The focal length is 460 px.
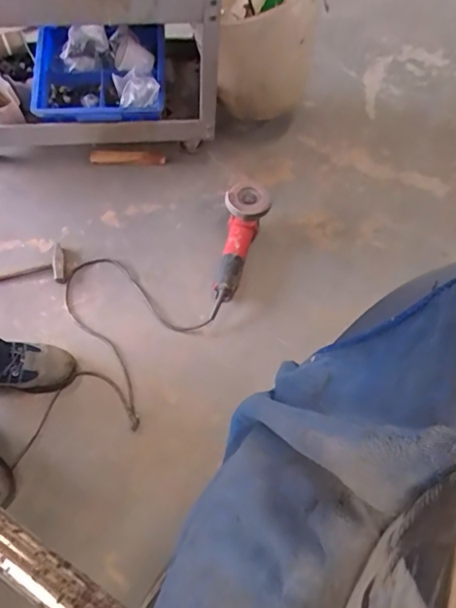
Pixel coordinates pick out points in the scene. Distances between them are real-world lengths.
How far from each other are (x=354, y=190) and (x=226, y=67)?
0.464 meters

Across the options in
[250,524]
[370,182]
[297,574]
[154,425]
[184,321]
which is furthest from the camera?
[370,182]

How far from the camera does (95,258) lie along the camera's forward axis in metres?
1.132

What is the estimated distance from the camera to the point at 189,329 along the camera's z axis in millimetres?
1037

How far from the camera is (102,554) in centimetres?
83.2

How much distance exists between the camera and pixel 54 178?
1.280 meters

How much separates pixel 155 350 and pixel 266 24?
85.1 cm

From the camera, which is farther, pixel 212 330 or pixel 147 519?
pixel 212 330

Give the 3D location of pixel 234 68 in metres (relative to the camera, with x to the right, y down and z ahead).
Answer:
(0.016, -0.615, 1.208)

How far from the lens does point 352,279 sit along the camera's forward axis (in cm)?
105.6

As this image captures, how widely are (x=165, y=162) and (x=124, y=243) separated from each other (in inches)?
12.13

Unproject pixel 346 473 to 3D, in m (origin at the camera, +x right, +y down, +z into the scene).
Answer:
(0.051, 0.072, 0.197)

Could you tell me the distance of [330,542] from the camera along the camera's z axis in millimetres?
221

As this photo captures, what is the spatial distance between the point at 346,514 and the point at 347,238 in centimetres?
111.0

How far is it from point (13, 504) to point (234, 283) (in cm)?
61.8

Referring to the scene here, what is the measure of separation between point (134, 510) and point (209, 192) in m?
0.804

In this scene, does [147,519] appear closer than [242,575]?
No

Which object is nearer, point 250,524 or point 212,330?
point 250,524

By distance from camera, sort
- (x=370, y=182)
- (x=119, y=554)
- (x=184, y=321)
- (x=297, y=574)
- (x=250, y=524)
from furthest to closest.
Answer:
(x=370, y=182) → (x=184, y=321) → (x=119, y=554) → (x=250, y=524) → (x=297, y=574)

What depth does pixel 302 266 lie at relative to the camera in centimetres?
115.5

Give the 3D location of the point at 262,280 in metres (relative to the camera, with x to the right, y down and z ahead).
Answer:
(0.086, -0.059, 1.166)

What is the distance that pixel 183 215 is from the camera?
3.942ft

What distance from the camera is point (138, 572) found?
2.686ft
